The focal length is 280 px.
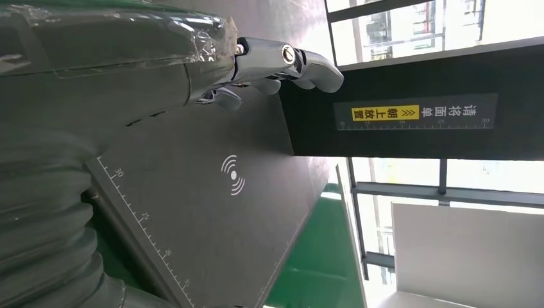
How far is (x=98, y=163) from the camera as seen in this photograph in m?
0.216

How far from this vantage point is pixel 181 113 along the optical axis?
0.961ft
